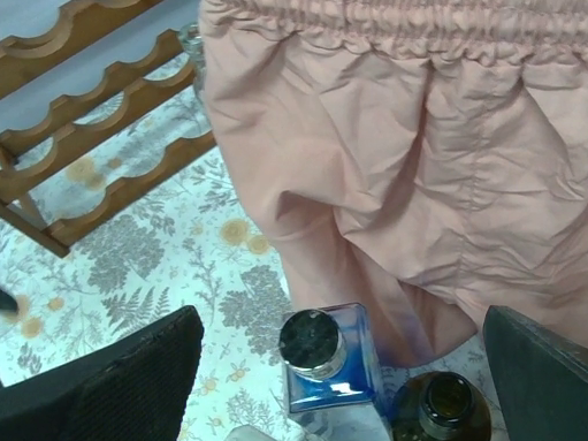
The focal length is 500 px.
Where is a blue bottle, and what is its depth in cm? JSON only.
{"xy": [334, 378], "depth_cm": 27.6}
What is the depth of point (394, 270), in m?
0.427
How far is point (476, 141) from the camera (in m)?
0.304
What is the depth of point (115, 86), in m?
0.783
